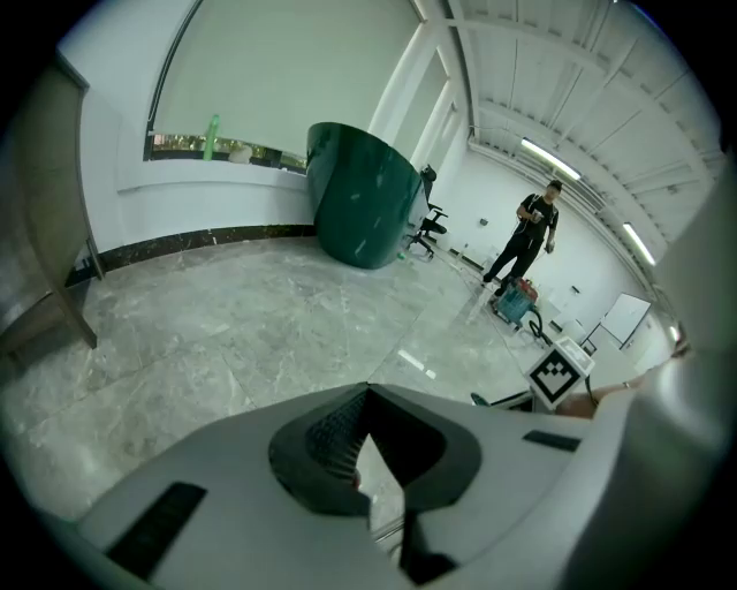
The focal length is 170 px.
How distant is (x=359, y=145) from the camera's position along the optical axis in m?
0.581

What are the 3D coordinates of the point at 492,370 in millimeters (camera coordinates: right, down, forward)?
(680, 393, 783)

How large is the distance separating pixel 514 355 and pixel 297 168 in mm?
2144

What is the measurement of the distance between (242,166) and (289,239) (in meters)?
0.567

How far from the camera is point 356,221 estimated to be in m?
0.873

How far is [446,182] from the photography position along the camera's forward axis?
3.142 meters

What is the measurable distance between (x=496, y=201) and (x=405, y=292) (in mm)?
4119

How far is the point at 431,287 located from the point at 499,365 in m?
0.776

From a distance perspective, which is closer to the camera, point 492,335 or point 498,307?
point 492,335

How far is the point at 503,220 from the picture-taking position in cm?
326.2

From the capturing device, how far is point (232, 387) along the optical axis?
338 mm

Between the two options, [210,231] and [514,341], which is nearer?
[210,231]

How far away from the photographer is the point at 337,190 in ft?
2.523

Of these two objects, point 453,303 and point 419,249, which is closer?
point 453,303

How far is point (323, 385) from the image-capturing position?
1.475ft

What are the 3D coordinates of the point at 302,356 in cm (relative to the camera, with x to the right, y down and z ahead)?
(-19.5, 17.8, 49.6)

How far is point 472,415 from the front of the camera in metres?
0.061
